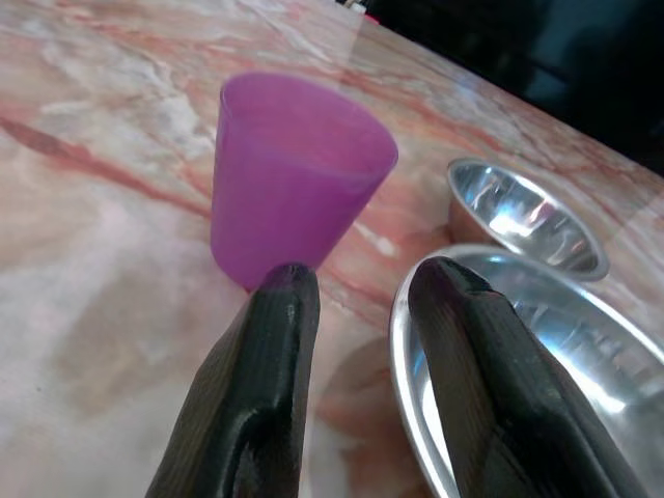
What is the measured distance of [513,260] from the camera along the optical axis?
0.700ft

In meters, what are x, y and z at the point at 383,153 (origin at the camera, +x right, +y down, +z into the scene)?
(0.021, -0.041, 0.181)

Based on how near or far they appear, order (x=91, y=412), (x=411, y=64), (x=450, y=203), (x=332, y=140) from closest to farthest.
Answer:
(x=91, y=412) → (x=332, y=140) → (x=450, y=203) → (x=411, y=64)

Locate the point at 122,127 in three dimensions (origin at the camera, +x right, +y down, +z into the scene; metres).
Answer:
(-0.129, -0.075, 0.255)

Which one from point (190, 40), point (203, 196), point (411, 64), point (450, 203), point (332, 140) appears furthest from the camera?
point (411, 64)

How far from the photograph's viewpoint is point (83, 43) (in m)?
0.31

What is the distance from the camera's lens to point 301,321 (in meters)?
0.07

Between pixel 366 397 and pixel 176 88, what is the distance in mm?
264

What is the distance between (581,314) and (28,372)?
0.24 meters

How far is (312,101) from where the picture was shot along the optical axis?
192 mm

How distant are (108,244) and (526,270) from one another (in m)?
0.20

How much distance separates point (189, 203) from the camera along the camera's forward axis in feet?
0.75

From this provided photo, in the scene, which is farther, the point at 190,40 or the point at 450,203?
the point at 190,40

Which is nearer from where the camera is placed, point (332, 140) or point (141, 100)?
point (332, 140)

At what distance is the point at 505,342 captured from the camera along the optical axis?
6.4cm

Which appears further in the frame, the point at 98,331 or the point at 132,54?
the point at 132,54

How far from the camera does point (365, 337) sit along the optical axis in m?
0.20

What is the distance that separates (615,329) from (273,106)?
8.02 inches

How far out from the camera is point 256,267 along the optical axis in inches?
7.38

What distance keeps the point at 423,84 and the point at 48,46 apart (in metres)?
0.45

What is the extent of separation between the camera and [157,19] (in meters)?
0.40

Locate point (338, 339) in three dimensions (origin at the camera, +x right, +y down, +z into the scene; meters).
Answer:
(0.002, 0.043, 0.198)

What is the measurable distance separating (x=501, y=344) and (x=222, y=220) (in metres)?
0.14
